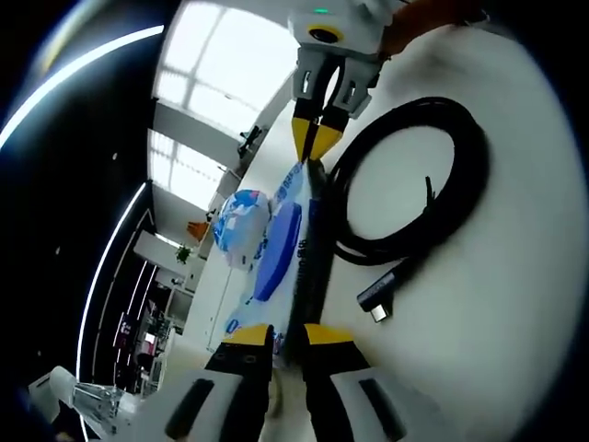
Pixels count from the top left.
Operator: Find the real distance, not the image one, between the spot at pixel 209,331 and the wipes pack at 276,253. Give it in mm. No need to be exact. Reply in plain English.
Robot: The distance of the spot at pixel 209,331 from the wipes pack at 276,253 is about 315 mm.
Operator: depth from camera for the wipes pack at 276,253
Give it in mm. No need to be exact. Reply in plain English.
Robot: The distance between the lens and the wipes pack at 276,253 is 184 mm.
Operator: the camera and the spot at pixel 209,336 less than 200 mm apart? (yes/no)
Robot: no
